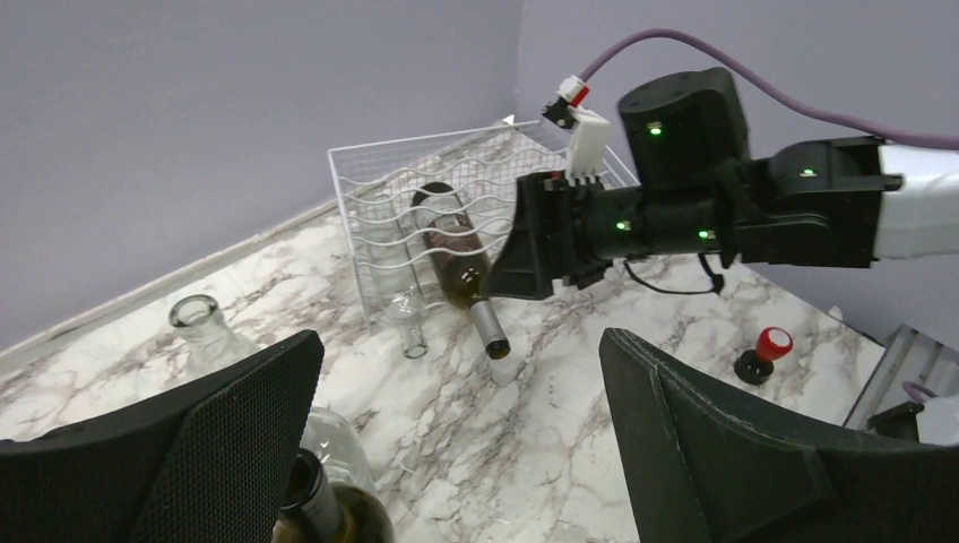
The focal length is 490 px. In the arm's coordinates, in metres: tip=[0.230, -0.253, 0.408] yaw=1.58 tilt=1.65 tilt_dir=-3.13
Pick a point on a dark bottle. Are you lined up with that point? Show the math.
Dark bottle: pixel (330, 514)
Where the gripper would land if lowered vertically: below the picture
Offset right in the picture ~ -0.061 m
Offset up in the picture ~ -0.003 m
Picture right, in the arm's axes = (cos(yaw), sin(yaw)) = (cos(1.58), sin(1.58)) = (-0.009, 1.000)
Picture up, in the arm's axes = (-sin(yaw), cos(yaw)) = (-1.000, -0.009)
Move = offset right * picture right + offset up * picture up = -0.061 * (-0.009, 1.000) + (-0.003) * (-1.000, -0.009) = (0.004, -0.061) m
New position = tip + move = (0.230, -0.253) + (0.004, -0.061) = (0.234, -0.314) m
Distance to move = sqrt(0.004**2 + (-0.061)**2) = 0.061 m
Lined up (within 0.02 m)? 0.061 >= 0.02, so no
